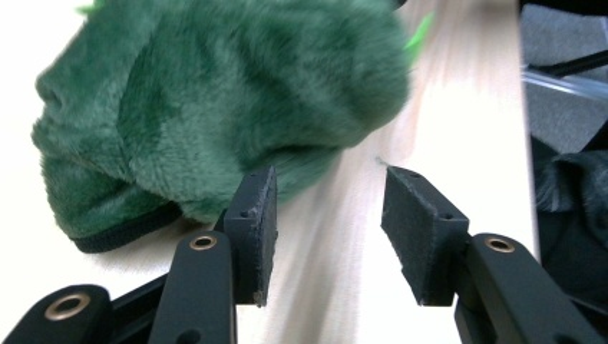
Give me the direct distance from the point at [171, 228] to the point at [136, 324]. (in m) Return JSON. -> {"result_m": 0.090}
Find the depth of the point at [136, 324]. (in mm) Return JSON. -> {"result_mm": 62}
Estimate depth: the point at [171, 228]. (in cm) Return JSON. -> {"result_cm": 14.7}
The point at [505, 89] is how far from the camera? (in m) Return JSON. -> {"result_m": 0.212}
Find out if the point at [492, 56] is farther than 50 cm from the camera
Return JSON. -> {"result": false}
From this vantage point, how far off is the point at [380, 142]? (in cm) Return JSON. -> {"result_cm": 18.2}
